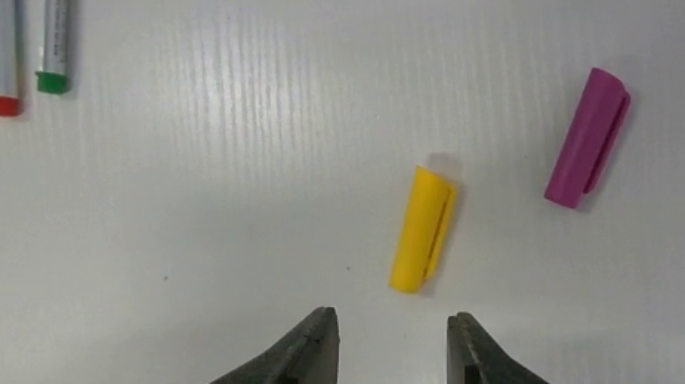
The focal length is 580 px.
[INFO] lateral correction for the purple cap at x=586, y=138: right
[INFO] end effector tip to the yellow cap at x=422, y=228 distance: 5.0 cm
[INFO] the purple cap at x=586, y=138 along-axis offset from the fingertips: 5.7 cm
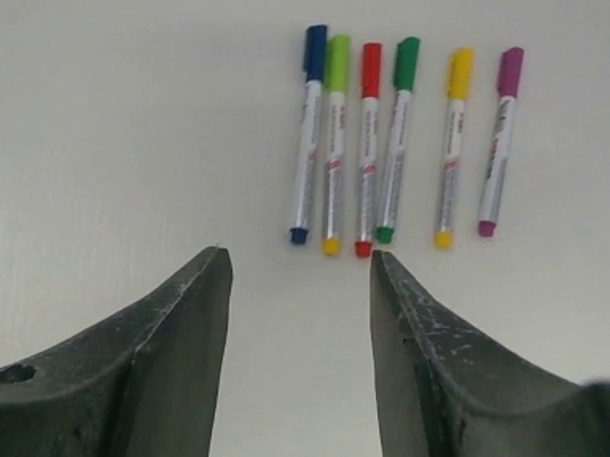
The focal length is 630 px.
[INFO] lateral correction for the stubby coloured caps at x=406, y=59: right
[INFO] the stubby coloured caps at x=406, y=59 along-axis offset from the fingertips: 24.3 cm
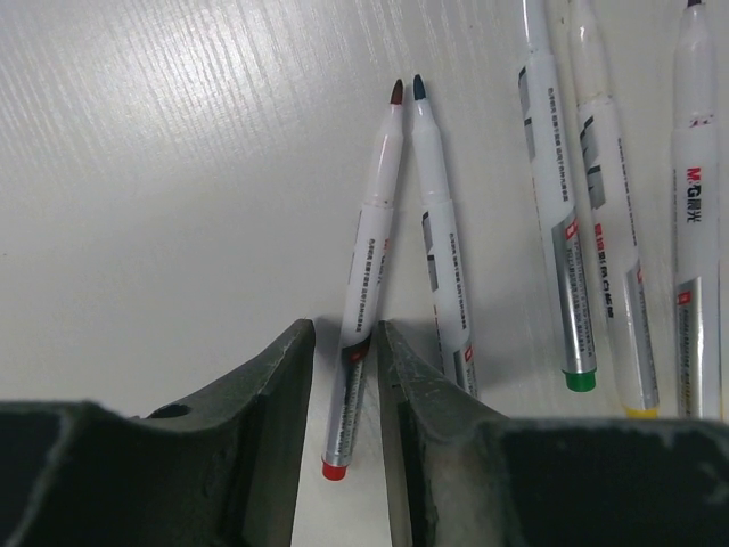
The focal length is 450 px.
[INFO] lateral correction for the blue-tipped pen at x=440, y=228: right
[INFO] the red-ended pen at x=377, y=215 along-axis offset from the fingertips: 1.8 cm
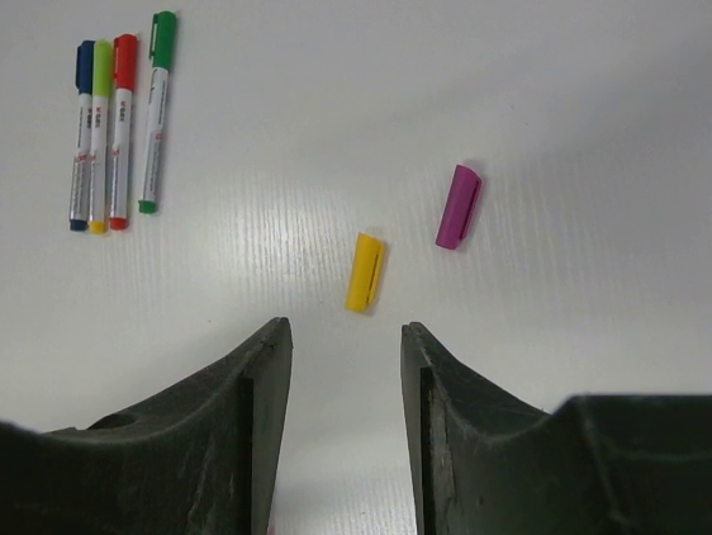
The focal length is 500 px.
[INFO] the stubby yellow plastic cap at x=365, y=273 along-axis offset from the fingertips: 8.5 cm
